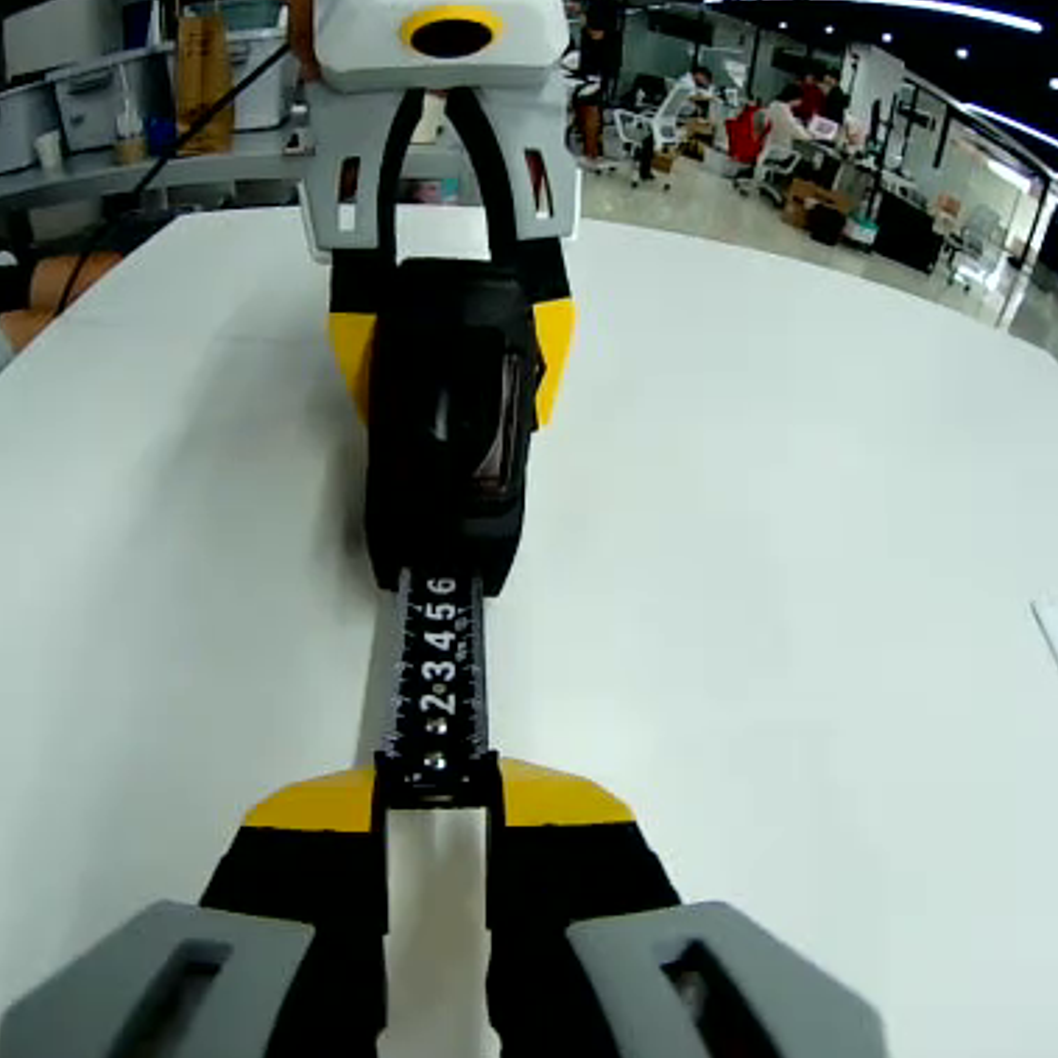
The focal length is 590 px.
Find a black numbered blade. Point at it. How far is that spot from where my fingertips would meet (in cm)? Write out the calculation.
Where the fingertips would meet: at (464, 759), depth ~ 12.5 cm
Black numbered blade: at (431, 763), depth ~ 11.4 cm
Forward = object depth - fingertip depth = 11.4 - 12.5 = -1.1 cm
Right of the fingertips ~ -0.7 cm
Down from the fingertips ~ -0.5 cm
Straight-line distance = sqrt(forward**2 + right**2 + down**2) = sqrt((-1.1)**2 + (-0.7)**2 + (-0.5)**2) = 1.4 cm
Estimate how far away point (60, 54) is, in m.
1.449
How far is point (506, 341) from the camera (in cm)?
15.1
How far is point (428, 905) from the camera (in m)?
0.116
